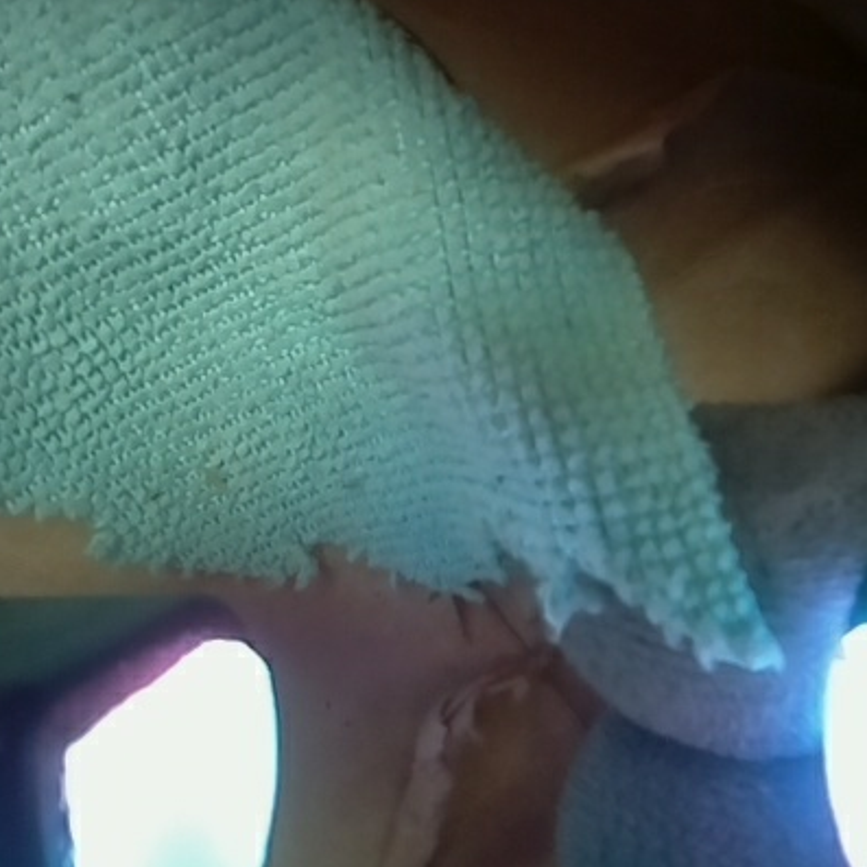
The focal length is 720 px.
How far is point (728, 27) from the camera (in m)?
0.087
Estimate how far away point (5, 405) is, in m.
0.071
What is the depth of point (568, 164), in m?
0.089
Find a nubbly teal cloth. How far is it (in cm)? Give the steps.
Pixel: (204, 271)
Edges: (258, 574), (358, 6)
Span in the image = sqrt((358 - 258)**2 + (574 - 6)**2) = 577 px
Physical span ~ 6.4 cm
Distance from the camera = focal length * physical span / span in the image = 720 * 6.4 / 577 = 8.0 cm
